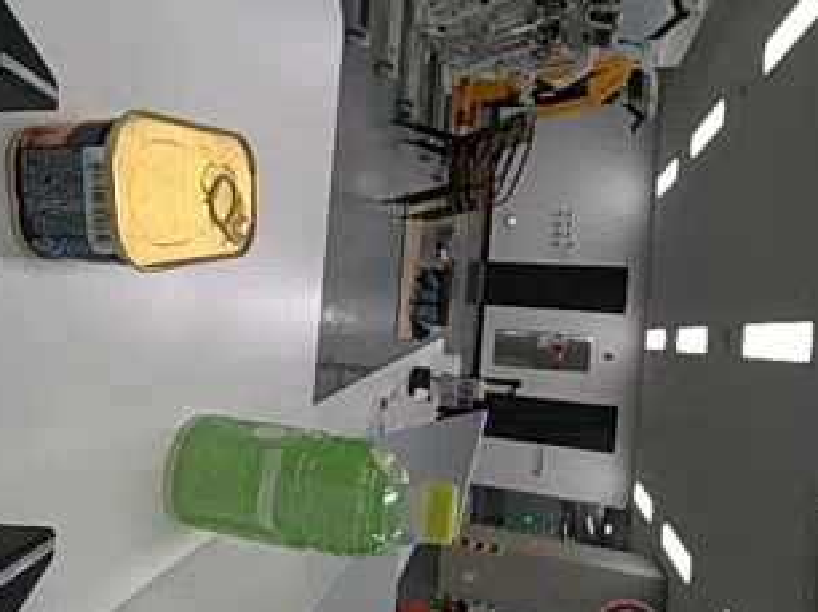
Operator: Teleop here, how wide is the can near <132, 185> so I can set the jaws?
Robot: Just about 5.2 cm.
